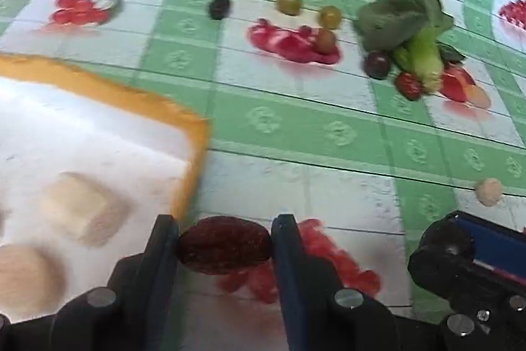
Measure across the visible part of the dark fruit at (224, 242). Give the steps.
Physical size ≈ 1.9 cm
Edges: (224, 216), (224, 274)
Apparent size = 274 − 216 = 58 px
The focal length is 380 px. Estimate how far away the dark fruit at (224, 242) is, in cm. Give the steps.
Distance = focal length × physical size ÷ apparent size = 380 × 1.9 ÷ 58 = 12.4 cm
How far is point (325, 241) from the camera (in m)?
0.211
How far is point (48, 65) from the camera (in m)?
0.212
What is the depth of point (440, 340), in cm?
6.2
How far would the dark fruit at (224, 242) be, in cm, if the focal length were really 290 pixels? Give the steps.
Distance = focal length × physical size ÷ apparent size = 290 × 1.9 ÷ 58 = 9.5 cm
